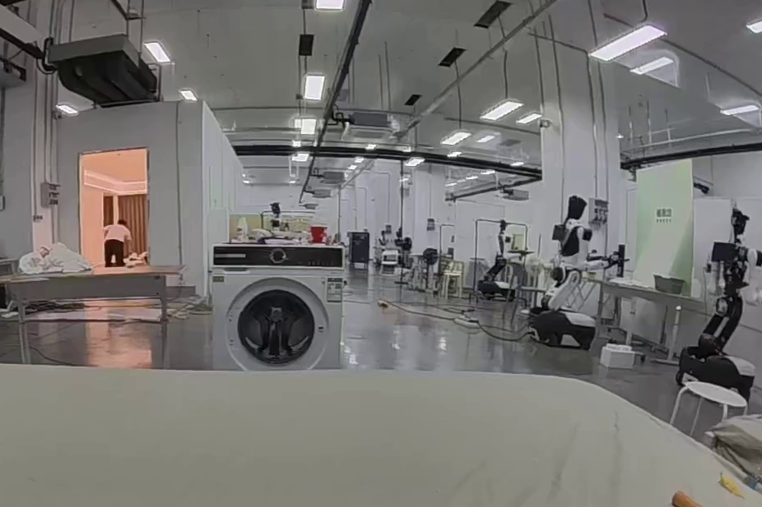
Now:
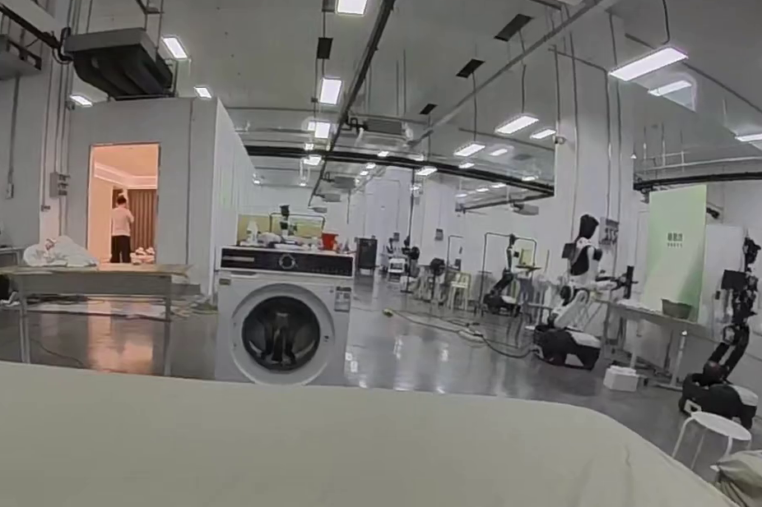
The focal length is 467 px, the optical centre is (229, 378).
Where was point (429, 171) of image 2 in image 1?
[417, 161]
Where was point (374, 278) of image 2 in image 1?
[368, 271]
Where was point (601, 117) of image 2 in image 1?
[584, 99]
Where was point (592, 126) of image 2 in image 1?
[576, 108]
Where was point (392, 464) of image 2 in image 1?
[382, 435]
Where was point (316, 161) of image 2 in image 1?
[304, 158]
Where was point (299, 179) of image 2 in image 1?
[289, 176]
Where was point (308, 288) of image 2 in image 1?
[300, 281]
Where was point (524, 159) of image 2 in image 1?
[511, 144]
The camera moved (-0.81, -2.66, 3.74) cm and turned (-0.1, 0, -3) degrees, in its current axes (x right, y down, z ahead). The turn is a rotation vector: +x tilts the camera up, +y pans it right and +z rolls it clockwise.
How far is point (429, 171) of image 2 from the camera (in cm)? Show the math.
Same point in image 1: (417, 161)
Lens distortion: too large to triangulate
Depth by eye ~ 655.1 cm
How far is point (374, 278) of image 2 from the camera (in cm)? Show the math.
Same point in image 1: (368, 271)
Lens distortion: small
With the camera's turn undone = (368, 271) rotated by (0.1, 0, 3) degrees = (373, 278)
Parallax in x = 373 - 374 = -1 px, too small to triangulate
Depth by eye ~ 686.6 cm
